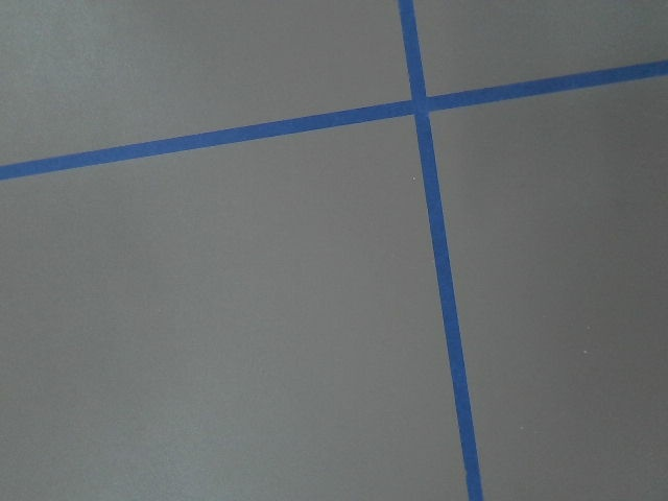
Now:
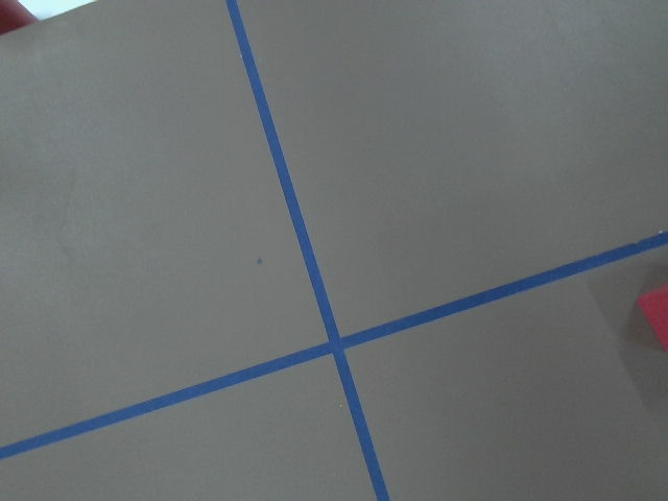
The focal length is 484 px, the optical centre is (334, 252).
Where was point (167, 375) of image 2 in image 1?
[207, 111]
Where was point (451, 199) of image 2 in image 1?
out of view
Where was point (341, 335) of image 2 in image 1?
[428, 94]
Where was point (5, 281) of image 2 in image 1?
out of view
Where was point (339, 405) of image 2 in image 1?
[412, 176]
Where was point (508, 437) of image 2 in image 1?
[605, 241]
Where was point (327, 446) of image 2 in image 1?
[389, 221]
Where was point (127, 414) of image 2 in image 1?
[154, 151]
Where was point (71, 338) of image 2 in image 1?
[90, 50]
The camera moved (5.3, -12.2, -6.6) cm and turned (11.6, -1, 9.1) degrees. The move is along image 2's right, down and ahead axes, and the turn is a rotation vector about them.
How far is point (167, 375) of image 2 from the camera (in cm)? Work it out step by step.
In image 1: (207, 111)
Lens distortion: small
Without the rotation = (207, 111) rotated by (-11.6, 1, -9.1) degrees = (208, 233)
Disparity in y = 233 - 375 = -142 px
Pixels from centre = 233 - 252 = -19 px
Depth = (focal length × move down - pixels from centre × move ahead) / disparity = (484 × (-12.2) - (-19) × (-6.6)) / (-142) = (-5904.8 - 125.4) / (-142) = -6030.2 / (-142) = 42.5 cm
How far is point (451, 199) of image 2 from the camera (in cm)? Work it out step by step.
In image 1: out of view, so can't triangulate
Depth ≈ 42.9 cm
